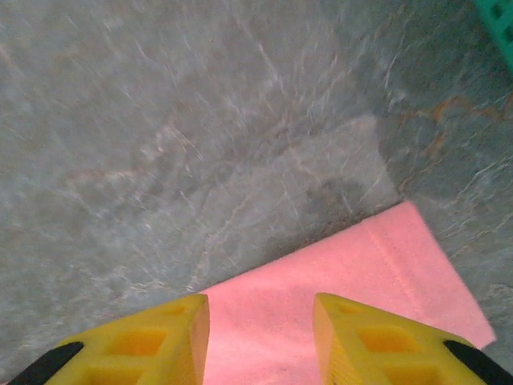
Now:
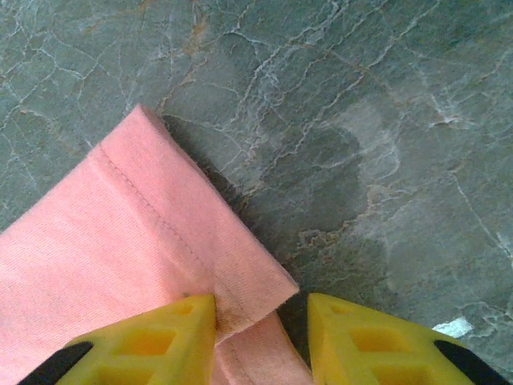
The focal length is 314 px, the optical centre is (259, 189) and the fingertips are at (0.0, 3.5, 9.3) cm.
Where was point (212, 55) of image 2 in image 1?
[445, 158]
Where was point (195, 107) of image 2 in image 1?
[427, 189]
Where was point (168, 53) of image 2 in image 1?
[414, 151]
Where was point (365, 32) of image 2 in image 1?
out of view
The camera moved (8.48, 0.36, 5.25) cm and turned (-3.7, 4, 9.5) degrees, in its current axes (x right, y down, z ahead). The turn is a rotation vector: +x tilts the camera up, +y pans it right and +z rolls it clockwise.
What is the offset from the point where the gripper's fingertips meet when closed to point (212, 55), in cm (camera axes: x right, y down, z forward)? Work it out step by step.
Match in image 1: (445, 158)
Lens distortion: small
Without the rotation = (445, 158) rotated by (3.7, -4, -9.5) degrees = (410, 111)
Parallax in x = 410 - 212 = 198 px
Pixels from centre = 410 - 259 = 151 px
Depth = (focal length * move right - pixels from centre * move ahead) / parallax = (314 * 8.48 - 151 * 5.25) / 198 = (2662.72 - 792.75) / 198 = 1869.97 / 198 = 9.4 cm
Right of the camera = (x - centre x) * depth / focal length = (212 - 259) * 9.4 / 314 = -1.4 cm
Down from the camera = (y - centre y) * depth / focal length = (55 - 189) * 9.4 / 314 = -4.0 cm
From the fingertips = (right, down, depth) - fingertips = (-1.4, -4.0, 9.4) - (0.0, 3.5, 9.3) = (-1.4, -7.5, 0.1) cm
Between the fingers? no
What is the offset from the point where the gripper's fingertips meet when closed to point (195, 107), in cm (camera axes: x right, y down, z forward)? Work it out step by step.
Match in image 1: (427, 189)
Lens distortion: small
Without the rotation = (427, 189) rotated by (3.7, -4, -9.5) degrees = (397, 144)
Parallax in x = 397 - 195 = 202 px
Pixels from centre = 397 - 259 = 138 px
Depth = (focal length * move right - pixels from centre * move ahead) / parallax = (314 * 8.48 - 138 * 5.25) / 202 = (2662.72 - 724.5) / 202 = 1938.22 / 202 = 9.6 cm
Right of the camera = (x - centre x) * depth / focal length = (195 - 259) * 9.6 / 314 = -2.0 cm
Down from the camera = (y - centre y) * depth / focal length = (107 - 189) * 9.6 / 314 = -2.5 cm
From the fingertips = (right, down, depth) - fingertips = (-2.0, -2.5, 9.6) - (0.0, 3.5, 9.3) = (-2.0, -6.0, 0.3) cm
Between the fingers? no
